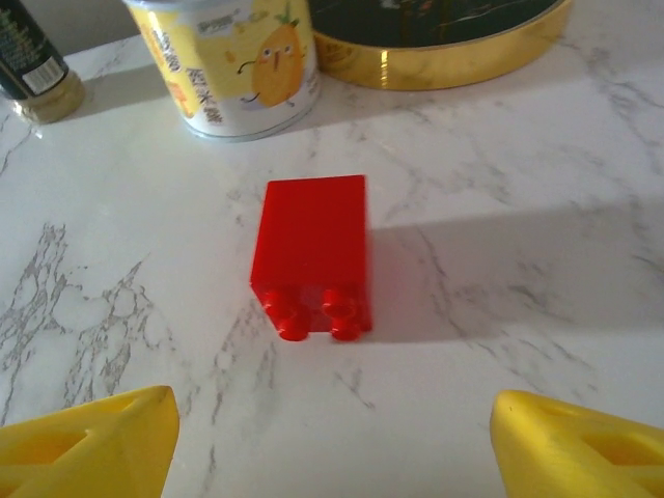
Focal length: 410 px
In the gripper's own frame, the glossy square red lego's up/down displacement from the approach line is 22 millimetres up.
The horizontal offset in the image from the tool tip to the glossy square red lego is 7 millimetres left.
In the pointing direction, the distance still to close between the jaws and the glossy square red lego is 26 millimetres.
